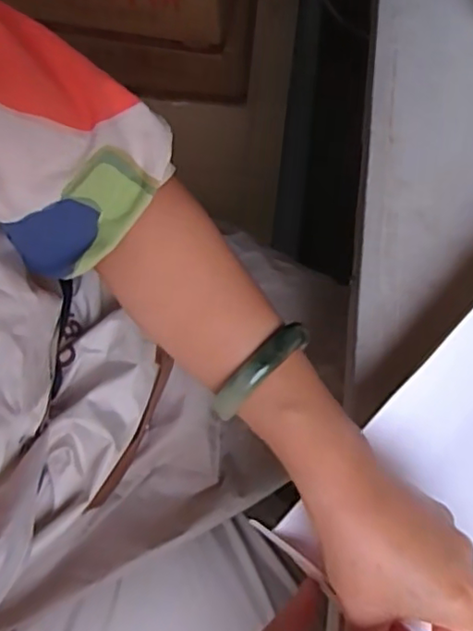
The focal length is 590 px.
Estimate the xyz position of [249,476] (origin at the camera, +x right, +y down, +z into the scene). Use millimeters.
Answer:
(13, 133, 554)

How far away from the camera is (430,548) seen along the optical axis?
1.076 feet

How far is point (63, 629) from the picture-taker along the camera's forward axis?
19.91 inches

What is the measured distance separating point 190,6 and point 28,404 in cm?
76.8

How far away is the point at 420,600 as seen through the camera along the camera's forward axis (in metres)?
0.320

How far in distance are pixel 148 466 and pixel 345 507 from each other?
0.260 meters

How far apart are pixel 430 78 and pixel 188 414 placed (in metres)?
0.353

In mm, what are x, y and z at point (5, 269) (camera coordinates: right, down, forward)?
(-112, -24, 292)

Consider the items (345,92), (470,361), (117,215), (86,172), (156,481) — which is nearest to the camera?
(86,172)

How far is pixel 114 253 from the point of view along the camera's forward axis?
0.335 meters

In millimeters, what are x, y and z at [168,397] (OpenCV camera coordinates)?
(-57, 65, 533)

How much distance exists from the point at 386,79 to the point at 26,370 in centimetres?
35.6

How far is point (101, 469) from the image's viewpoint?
0.437m

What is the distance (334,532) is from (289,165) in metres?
1.327

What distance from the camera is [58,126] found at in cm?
28.1

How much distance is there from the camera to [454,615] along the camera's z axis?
1.069 ft

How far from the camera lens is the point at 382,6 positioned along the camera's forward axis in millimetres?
496

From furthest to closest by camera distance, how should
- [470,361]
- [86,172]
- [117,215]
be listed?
[470,361] > [117,215] > [86,172]

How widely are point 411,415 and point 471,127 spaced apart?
23.3cm

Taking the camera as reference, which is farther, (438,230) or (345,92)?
(345,92)

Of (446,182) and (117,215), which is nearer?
(117,215)

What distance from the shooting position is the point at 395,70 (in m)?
0.469

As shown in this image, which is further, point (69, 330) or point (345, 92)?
point (345, 92)
